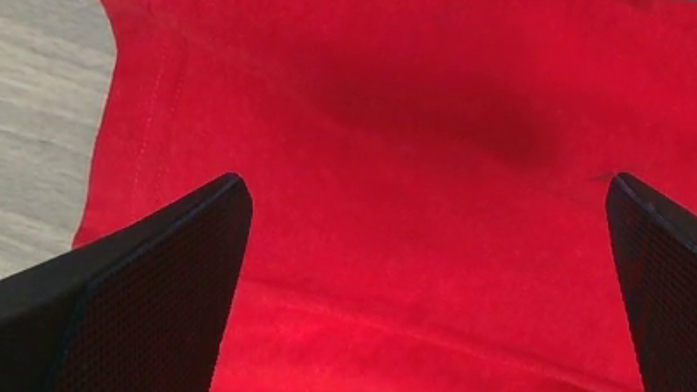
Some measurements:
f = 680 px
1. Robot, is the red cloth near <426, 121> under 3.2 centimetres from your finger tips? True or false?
False.
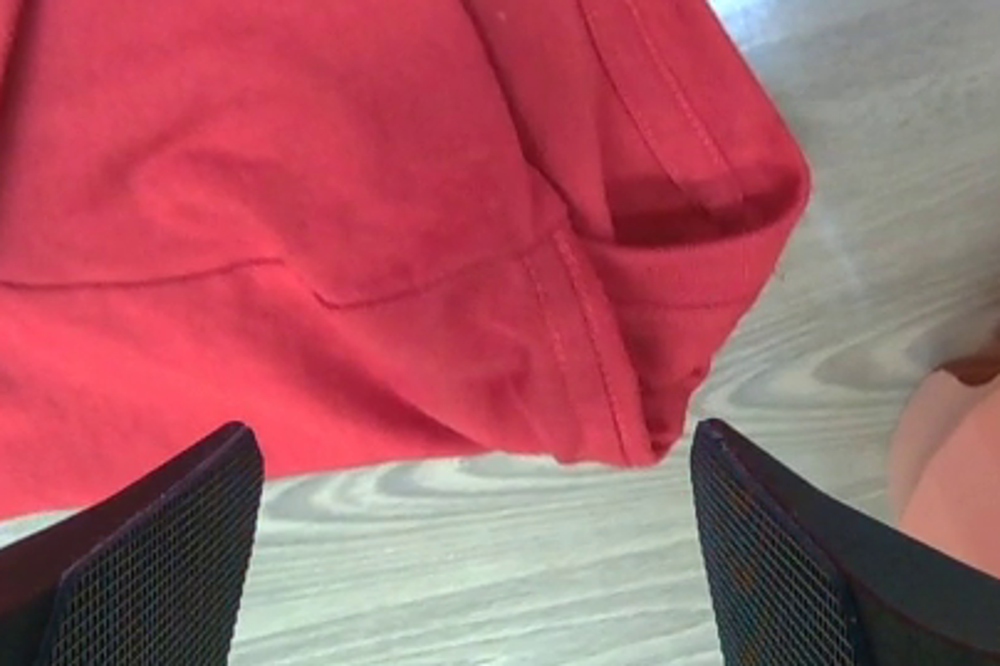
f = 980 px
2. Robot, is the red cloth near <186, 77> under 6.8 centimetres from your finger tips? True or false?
False.
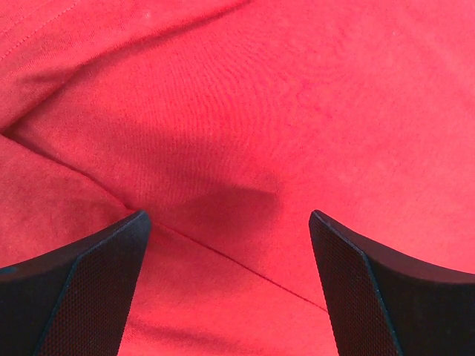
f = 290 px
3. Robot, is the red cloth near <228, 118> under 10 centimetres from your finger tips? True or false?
True.
